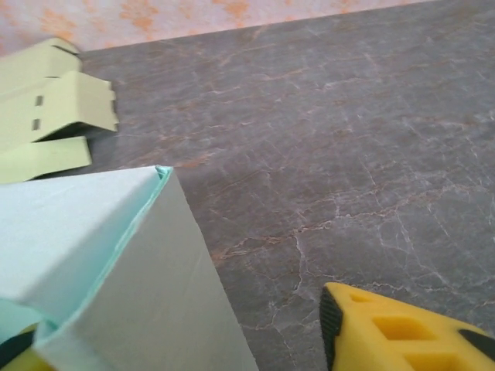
Question: What's the horizontal offset of the paper box at pixel (x=100, y=299) from the tool tip in this view?
A: 2.4 centimeters right
B: 2.4 centimeters left
Answer: B

